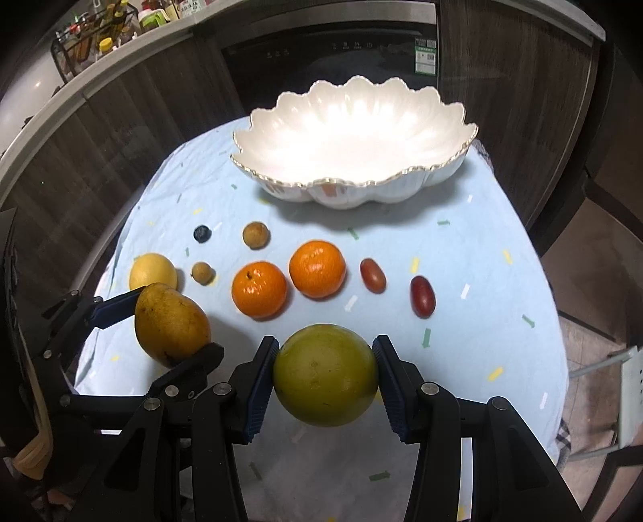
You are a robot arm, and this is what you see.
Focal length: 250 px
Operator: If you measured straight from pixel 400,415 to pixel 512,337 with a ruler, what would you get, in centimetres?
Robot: My estimate is 15.0 centimetres.
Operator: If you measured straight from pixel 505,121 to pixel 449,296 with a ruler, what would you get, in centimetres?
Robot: My estimate is 46.3 centimetres.
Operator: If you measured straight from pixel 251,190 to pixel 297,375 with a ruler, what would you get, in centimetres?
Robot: My estimate is 26.7 centimetres.
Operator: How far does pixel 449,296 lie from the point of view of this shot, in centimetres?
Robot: Looks like 18.2 centimetres.
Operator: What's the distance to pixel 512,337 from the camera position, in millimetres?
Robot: 153 millimetres.
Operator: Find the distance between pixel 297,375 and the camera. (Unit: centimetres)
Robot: About 8.7 centimetres.
